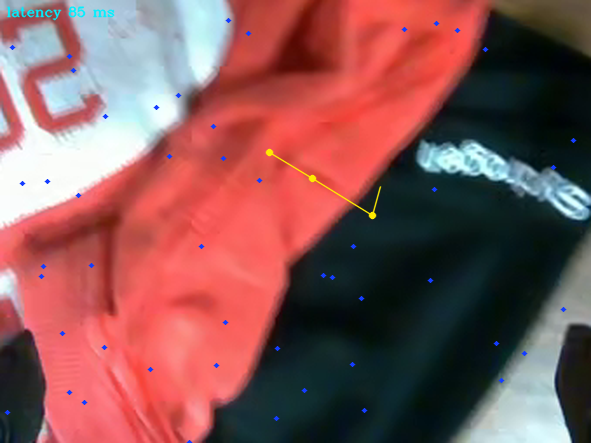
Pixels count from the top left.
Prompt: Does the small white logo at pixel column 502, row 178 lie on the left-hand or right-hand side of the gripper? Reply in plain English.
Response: Pretty sure it's right.

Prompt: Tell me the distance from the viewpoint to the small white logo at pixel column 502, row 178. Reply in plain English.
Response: Its depth is about 165 millimeters.

